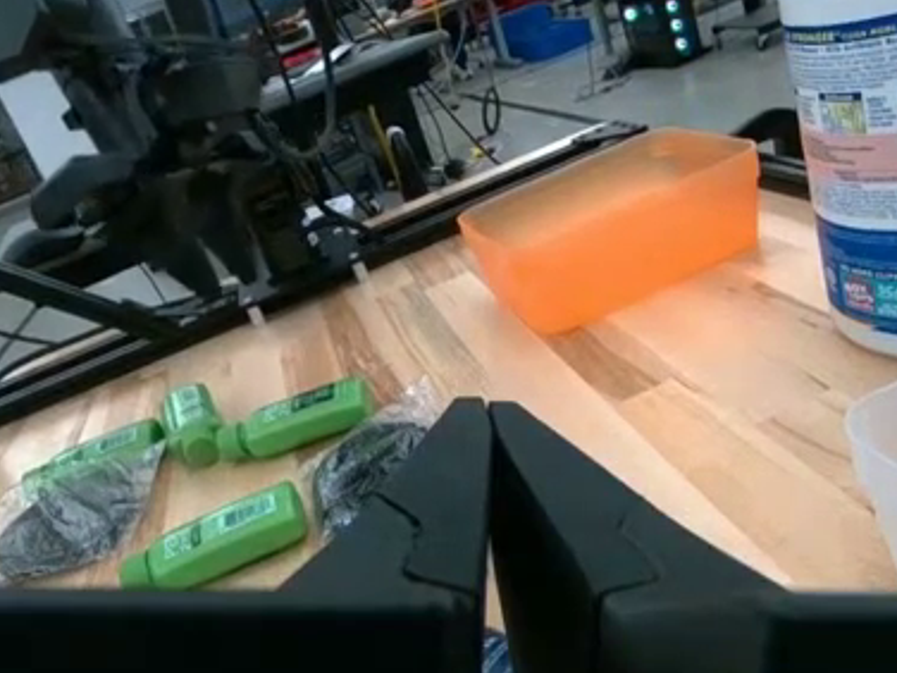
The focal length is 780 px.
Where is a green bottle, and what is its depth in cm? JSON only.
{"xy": [251, 526], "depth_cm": 39.1}
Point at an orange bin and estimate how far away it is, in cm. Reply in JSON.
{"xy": [638, 215], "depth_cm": 47.2}
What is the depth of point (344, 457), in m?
0.45
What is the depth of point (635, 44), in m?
4.21
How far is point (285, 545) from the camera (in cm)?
39.4
